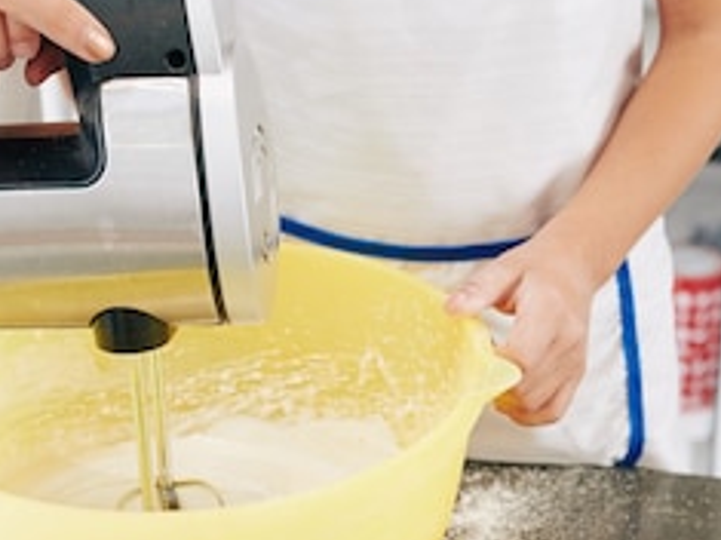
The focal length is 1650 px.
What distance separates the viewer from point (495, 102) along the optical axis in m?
1.14

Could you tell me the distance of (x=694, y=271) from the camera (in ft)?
7.53

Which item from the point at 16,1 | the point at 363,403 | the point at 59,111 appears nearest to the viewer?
the point at 16,1

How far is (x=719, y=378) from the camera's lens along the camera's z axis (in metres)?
2.28

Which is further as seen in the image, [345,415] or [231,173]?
[345,415]

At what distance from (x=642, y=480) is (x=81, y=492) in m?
0.35

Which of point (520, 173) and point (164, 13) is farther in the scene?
point (520, 173)

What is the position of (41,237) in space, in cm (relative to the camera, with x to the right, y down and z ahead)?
(-14, -1, 72)

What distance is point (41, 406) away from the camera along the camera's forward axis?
3.18 ft

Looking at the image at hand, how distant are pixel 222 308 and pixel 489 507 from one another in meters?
0.33

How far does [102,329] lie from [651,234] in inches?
24.4

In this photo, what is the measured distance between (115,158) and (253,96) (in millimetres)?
73

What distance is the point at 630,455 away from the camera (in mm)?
1237

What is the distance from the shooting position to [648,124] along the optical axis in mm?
1156

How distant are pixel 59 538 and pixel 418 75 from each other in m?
0.51

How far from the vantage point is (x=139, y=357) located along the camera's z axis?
0.83 m

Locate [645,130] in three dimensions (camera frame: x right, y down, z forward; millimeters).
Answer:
(200, -97, 1153)

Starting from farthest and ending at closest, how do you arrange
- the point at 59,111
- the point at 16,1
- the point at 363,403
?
the point at 59,111 → the point at 363,403 → the point at 16,1

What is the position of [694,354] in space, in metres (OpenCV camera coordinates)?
(0.48, 0.12, 2.34)

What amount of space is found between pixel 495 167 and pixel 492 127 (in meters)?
0.03

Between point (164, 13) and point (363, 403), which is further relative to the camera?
point (363, 403)

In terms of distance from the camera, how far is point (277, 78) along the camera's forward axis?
1178 millimetres

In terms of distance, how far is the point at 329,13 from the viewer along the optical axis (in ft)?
3.73
